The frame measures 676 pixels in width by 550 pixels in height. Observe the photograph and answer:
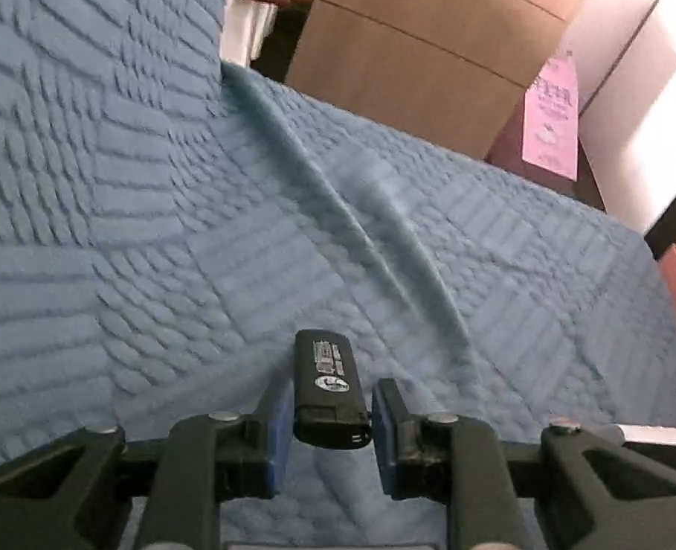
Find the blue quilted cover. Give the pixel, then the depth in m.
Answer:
(38, 167), 0.169 m

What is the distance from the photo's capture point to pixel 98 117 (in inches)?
8.11

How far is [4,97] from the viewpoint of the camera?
0.140m

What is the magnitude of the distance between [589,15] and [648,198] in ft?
1.726

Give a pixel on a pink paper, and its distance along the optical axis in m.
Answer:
(555, 123), 1.182 m

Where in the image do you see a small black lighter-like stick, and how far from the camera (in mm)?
(328, 387), 160 mm

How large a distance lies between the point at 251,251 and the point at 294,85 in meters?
0.797

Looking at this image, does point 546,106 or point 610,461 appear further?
point 546,106

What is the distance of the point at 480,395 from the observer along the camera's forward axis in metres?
0.265

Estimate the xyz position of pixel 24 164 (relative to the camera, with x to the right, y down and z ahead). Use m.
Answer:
(-0.103, -0.036, 0.161)

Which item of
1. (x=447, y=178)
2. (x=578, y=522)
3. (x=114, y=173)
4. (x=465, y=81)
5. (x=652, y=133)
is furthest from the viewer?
(x=652, y=133)

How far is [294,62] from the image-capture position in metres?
0.960

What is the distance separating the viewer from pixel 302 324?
25.6cm

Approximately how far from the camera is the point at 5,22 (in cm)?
12.9

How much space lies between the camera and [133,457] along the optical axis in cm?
8.9

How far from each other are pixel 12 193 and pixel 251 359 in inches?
4.76

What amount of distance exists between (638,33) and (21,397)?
1537mm

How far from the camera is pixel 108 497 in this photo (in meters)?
0.080

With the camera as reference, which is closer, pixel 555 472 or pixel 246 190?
pixel 555 472

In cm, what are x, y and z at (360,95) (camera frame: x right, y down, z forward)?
(4.1, -32.9, 99.2)
